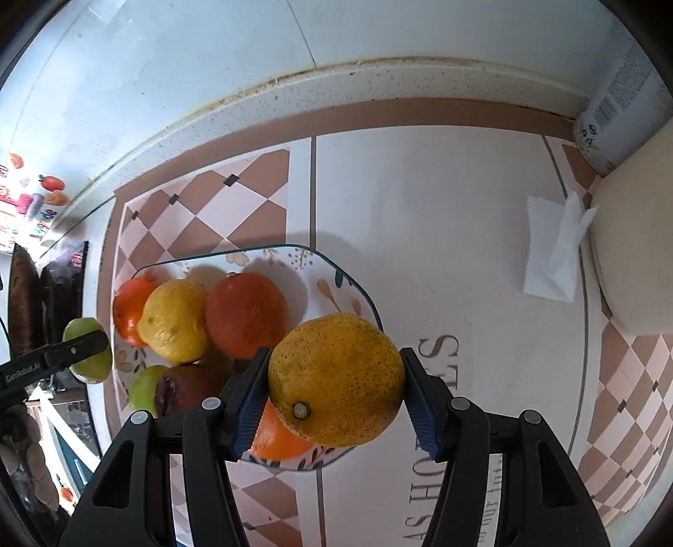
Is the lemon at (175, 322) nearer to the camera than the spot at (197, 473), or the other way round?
the spot at (197, 473)
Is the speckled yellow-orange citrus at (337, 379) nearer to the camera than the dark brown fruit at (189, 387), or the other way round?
the speckled yellow-orange citrus
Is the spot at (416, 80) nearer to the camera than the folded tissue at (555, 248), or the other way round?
the folded tissue at (555, 248)
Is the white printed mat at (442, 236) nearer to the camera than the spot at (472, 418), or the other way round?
the spot at (472, 418)
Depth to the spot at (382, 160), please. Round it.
19cm
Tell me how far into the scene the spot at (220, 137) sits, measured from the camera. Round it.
23cm
